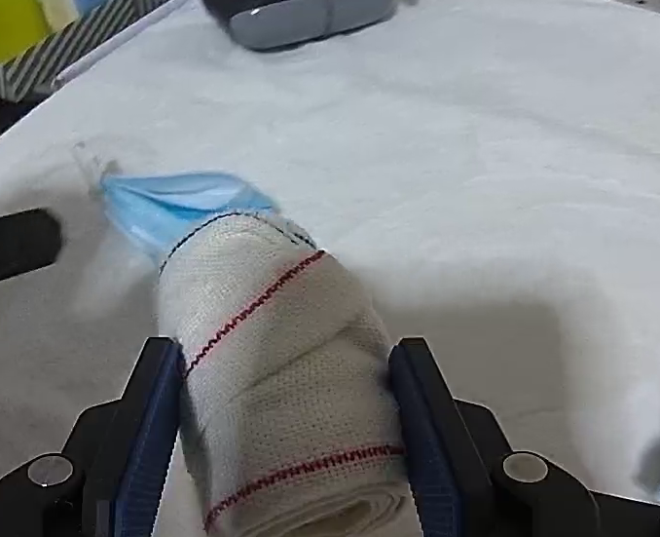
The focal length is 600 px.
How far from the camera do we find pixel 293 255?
4.92 inches

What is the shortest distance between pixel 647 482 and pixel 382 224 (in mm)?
168

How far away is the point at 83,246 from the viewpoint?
0.29m

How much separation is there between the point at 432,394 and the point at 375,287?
158 mm

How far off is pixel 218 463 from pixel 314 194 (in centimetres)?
21.3

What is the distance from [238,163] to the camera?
32.6 centimetres

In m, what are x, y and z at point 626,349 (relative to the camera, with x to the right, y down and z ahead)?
(0.122, 0.036, 0.225)

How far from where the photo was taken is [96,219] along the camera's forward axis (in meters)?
0.31

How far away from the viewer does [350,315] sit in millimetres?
120

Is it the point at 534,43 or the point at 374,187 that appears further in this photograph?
the point at 534,43

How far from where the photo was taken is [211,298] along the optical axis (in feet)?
0.39

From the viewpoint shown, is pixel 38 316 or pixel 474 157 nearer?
pixel 38 316

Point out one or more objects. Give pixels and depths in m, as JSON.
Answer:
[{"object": "bandage roll", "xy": [294, 388], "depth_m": 0.107}, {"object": "white cloth", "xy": [479, 154], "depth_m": 0.311}]

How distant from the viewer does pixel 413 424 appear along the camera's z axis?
0.337 feet

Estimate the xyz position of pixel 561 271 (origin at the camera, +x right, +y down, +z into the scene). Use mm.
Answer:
(104, 3, 256)

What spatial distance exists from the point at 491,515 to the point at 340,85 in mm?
327

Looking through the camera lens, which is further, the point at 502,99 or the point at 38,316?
the point at 502,99

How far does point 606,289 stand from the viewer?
246 mm
